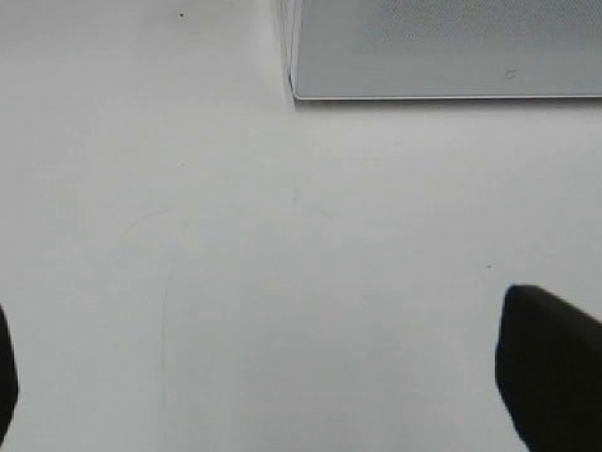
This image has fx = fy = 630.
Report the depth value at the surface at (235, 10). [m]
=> 0.662m
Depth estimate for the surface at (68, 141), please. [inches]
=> 20.4in
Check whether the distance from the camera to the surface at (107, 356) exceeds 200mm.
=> yep
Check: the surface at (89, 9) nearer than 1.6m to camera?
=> yep
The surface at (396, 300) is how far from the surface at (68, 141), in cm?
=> 30.0cm
